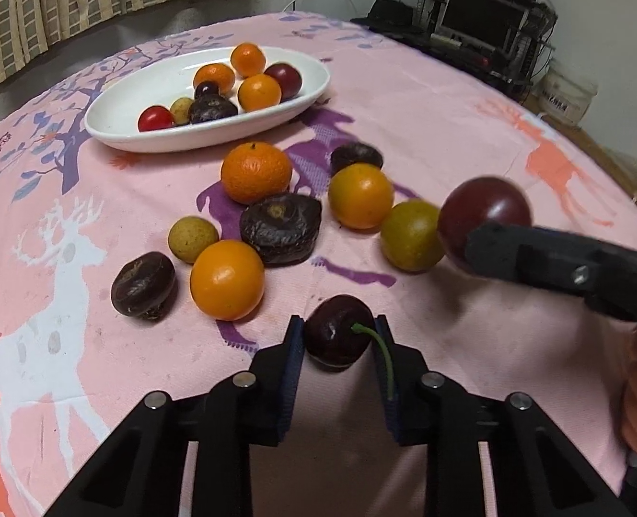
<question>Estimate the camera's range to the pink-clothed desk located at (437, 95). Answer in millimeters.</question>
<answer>307 mm.</answer>
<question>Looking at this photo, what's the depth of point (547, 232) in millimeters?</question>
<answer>71 mm.</answer>
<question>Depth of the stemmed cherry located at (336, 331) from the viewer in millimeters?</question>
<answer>111 mm.</answer>
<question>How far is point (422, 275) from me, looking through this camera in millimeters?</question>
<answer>157 mm.</answer>
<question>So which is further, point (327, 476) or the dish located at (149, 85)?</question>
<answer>The dish located at (149, 85).</answer>
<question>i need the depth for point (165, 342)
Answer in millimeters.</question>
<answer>126 mm.</answer>
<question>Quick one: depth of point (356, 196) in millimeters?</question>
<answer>154 mm.</answer>
